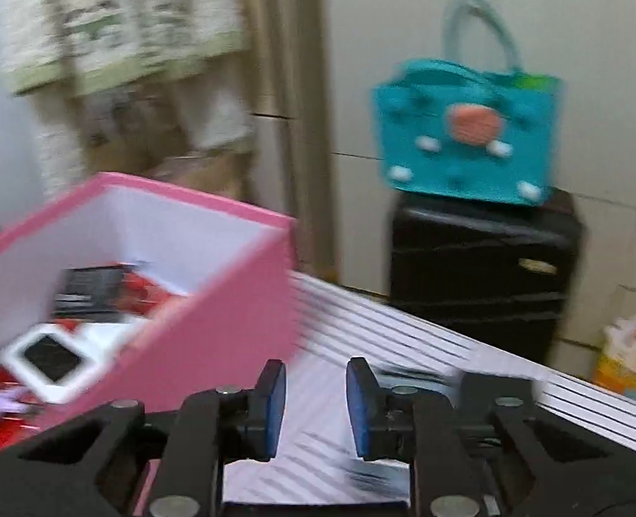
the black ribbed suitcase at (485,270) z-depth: 76.7 centimetres.
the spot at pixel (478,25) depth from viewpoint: 75.9 centimetres.
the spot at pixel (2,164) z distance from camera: 124.6 centimetres.
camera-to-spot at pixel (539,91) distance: 63.0 centimetres.
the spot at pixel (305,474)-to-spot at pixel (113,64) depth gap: 59.1 centimetres.
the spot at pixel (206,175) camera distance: 117.8 centimetres.
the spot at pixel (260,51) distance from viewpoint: 110.2 centimetres.
